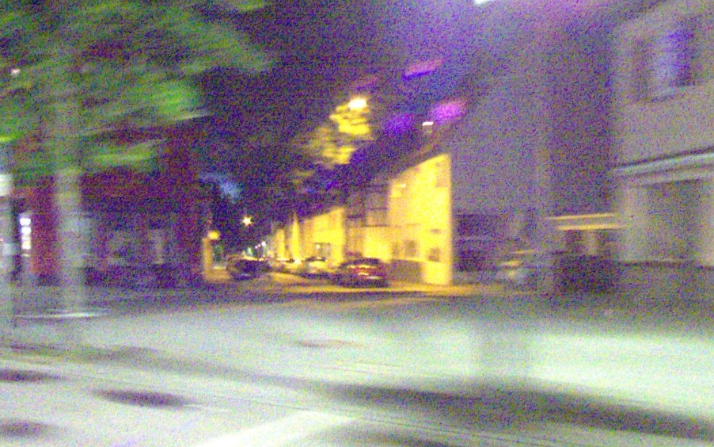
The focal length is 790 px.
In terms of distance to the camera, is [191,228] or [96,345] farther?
[191,228]

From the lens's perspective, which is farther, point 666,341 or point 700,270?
point 700,270

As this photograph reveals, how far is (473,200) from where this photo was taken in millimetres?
36271

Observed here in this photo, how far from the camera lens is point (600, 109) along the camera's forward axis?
37395mm

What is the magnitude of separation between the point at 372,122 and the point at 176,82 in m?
21.6

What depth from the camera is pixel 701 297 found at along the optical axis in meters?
17.3

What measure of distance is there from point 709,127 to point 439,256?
20.5m

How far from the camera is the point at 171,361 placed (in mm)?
9136

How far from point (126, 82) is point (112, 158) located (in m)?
1.10

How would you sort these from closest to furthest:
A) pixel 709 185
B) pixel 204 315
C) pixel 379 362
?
pixel 379 362 < pixel 204 315 < pixel 709 185

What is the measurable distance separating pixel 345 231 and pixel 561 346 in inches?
2142

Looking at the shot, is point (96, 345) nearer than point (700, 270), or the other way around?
point (96, 345)

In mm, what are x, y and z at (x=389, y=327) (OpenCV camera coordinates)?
(477, 1573, 12318)

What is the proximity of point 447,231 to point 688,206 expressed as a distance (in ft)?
58.1

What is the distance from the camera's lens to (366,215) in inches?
2210

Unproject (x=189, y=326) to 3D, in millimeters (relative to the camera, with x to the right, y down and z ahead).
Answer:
(-2876, 1706, 13198)

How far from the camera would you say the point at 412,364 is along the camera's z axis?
891cm

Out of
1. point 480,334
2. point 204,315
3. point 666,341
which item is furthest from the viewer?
point 204,315

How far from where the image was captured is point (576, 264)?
25.4 m

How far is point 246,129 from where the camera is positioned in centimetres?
3329

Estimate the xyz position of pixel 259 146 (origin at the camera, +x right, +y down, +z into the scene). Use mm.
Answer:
(-4038, -3049, 32022)

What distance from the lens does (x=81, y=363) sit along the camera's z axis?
9187mm

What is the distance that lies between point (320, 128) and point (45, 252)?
1158 cm
